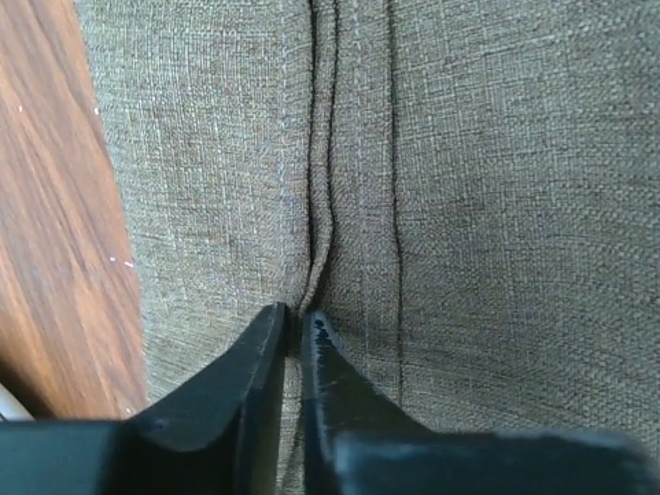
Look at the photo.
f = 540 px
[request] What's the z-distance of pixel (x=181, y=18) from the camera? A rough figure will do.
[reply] 0.13 meters or so.
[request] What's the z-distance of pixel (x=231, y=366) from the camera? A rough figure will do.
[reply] 0.10 meters or so.
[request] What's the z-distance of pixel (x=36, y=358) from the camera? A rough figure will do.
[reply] 0.23 meters or so.
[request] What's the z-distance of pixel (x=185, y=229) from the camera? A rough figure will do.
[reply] 0.15 meters or so.
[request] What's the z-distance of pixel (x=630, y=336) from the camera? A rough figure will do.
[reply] 0.11 meters or so.
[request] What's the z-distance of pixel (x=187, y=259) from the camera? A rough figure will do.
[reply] 0.16 meters or so.
